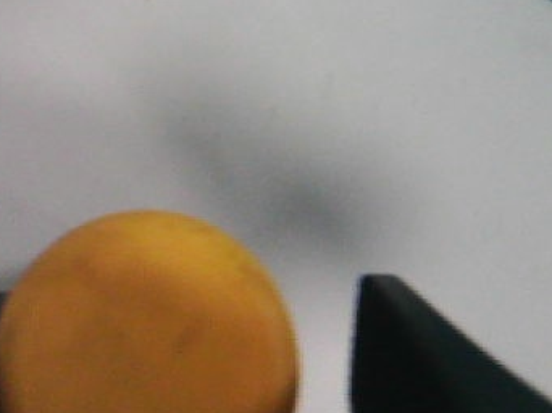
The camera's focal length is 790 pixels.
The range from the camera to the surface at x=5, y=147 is 18.4 centimetres.
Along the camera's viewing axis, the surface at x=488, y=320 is 20.1 centimetres out.
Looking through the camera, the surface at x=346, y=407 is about 19.0 centimetres away.
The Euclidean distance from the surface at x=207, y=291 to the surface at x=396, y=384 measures 2.7 centimetres.
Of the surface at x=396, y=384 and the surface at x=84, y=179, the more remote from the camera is the surface at x=84, y=179.
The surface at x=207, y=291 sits 10.9 centimetres from the camera.
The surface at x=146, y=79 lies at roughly 19.3 centimetres from the camera.
